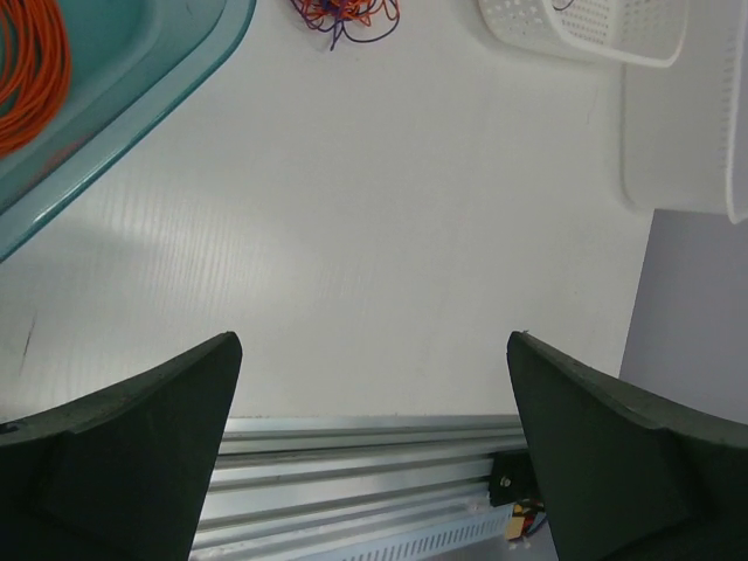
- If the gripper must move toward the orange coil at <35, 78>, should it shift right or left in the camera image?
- Left.
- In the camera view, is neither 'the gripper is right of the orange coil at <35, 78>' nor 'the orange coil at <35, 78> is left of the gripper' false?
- Yes.
